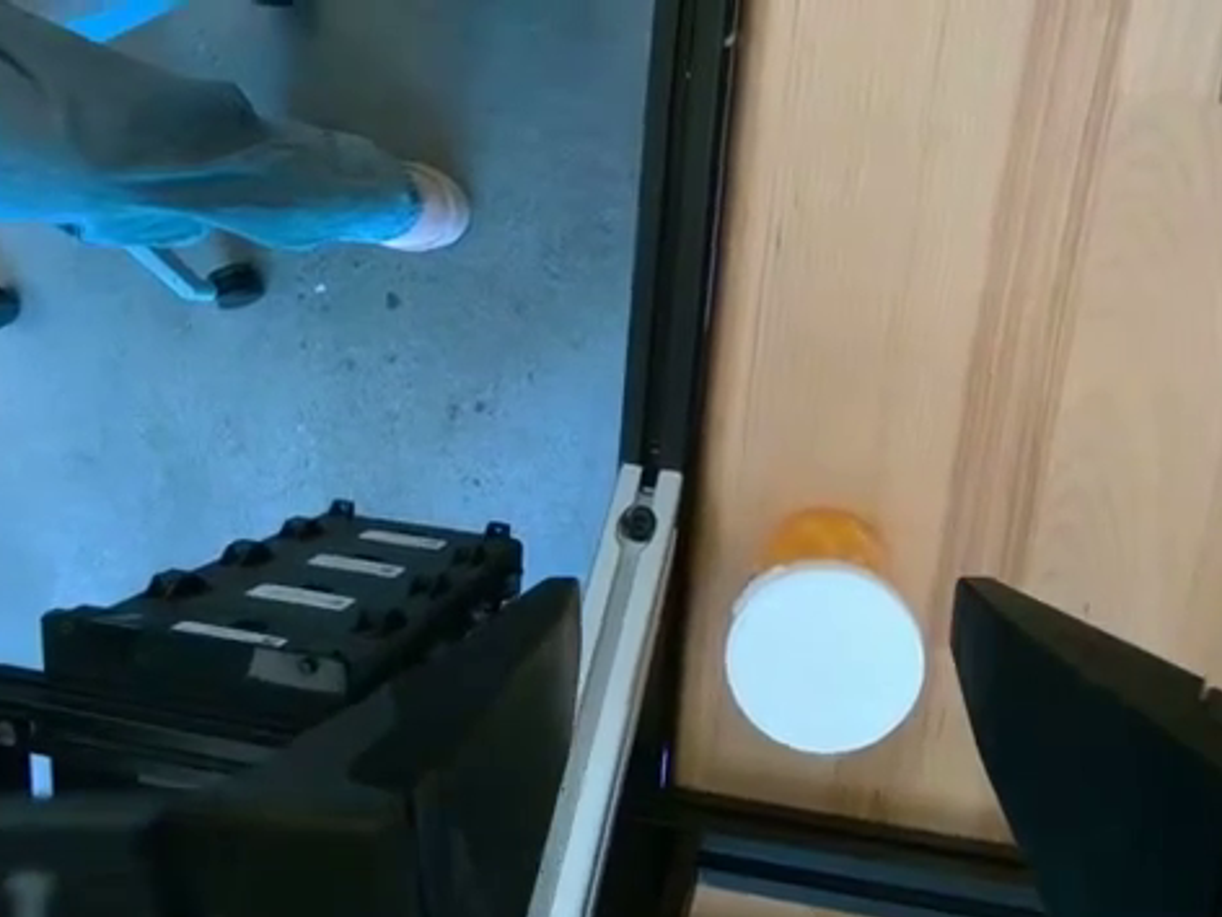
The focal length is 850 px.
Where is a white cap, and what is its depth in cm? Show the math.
Pixel: (824, 656)
Edge pixels: (726, 657), (922, 657)
Size in the image = 922 − 726 = 196 px
Real size ≈ 4.4 cm
Depth = focal length × real size ÷ size in the image = 850 × 4.4 ÷ 196 = 19.1 cm
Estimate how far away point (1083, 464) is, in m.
0.23
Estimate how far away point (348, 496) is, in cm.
116.5
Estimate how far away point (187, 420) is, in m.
1.19
